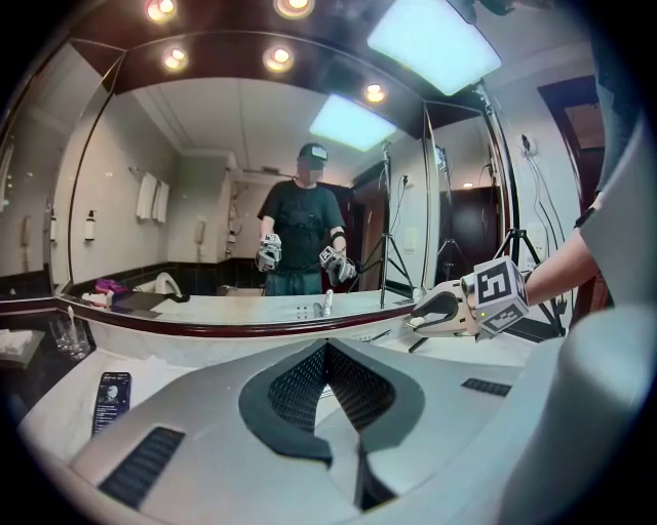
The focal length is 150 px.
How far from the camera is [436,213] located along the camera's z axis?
860 millimetres

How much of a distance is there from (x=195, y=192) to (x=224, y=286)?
122.5 centimetres

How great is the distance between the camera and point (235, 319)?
614 millimetres

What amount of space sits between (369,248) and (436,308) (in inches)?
76.96

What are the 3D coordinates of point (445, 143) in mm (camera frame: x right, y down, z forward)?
(825, -827, 762)

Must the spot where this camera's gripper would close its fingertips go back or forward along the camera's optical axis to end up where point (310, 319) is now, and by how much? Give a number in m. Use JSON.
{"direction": "forward", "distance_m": 0.279}

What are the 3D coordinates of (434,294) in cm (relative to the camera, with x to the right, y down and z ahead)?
(20.9, 6.6, 26.1)

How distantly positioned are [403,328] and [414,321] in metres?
0.055

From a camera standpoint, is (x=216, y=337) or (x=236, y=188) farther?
(x=236, y=188)

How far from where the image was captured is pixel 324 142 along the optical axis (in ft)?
4.841

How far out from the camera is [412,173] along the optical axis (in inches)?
39.61

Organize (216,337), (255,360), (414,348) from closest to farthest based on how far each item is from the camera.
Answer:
(255,360) < (216,337) < (414,348)

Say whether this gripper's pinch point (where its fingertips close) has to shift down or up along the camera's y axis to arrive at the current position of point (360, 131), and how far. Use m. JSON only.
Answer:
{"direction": "up", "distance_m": 0.807}

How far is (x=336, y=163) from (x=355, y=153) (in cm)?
31.4

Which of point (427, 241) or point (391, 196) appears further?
point (391, 196)

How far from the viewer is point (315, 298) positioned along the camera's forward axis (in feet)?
3.235

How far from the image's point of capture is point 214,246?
4.834 feet

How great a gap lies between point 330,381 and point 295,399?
0.036m

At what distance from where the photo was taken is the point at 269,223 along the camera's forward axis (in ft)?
2.974

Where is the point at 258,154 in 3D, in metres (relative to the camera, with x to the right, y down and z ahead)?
(-0.837, -1.310, 1.580)

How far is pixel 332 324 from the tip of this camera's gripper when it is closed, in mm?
315

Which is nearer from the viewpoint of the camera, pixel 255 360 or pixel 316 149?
pixel 255 360

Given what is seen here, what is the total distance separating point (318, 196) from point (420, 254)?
80.6cm

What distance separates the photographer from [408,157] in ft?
3.335

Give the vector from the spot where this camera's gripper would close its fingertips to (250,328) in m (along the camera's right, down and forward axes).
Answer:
(-0.187, 0.107, 0.218)

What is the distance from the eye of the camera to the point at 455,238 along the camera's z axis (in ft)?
2.649

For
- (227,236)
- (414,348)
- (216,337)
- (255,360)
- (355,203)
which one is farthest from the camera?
(355,203)
